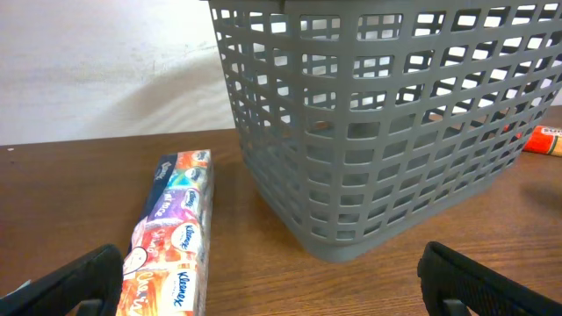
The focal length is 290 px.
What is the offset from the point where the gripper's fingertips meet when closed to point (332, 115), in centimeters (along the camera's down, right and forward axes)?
(-6.4, 3.6, 10.3)

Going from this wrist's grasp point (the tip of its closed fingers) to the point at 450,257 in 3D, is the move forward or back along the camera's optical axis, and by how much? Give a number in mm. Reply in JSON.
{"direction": "back", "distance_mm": 20}

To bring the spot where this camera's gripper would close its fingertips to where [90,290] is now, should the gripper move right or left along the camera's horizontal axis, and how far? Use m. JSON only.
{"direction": "left", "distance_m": 0.044}

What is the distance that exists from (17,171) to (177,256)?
444 mm

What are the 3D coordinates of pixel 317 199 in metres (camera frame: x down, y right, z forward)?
(0.038, 0.033, 0.270)

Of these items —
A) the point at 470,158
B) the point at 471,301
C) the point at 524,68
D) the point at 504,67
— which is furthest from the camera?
the point at 470,158

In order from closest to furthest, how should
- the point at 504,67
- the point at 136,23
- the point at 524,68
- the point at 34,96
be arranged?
the point at 504,67 → the point at 524,68 → the point at 136,23 → the point at 34,96

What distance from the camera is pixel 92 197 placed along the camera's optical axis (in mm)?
417

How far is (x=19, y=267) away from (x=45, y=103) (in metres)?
0.377

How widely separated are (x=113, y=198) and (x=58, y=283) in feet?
1.319

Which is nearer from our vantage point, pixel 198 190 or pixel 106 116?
pixel 198 190

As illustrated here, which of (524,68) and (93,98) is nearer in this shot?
(524,68)

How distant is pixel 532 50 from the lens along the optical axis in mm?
248

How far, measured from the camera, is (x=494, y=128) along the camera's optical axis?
11.94 inches

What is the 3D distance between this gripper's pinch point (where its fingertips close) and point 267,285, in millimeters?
212

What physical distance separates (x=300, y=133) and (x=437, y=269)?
0.521 feet

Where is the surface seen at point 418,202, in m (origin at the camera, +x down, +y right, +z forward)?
(0.048, 0.152, 0.316)

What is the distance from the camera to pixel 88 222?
1.211 feet

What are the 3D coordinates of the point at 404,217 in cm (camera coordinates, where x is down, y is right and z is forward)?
(6.6, 13.8, 32.0)

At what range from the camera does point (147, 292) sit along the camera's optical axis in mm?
215

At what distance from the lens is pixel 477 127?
0.932 feet

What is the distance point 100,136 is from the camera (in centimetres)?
59.9

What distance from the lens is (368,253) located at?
1.045 feet

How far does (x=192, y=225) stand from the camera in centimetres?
28.3

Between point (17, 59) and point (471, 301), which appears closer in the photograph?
point (471, 301)

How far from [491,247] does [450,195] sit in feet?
0.232

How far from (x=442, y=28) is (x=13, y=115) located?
2.403 feet
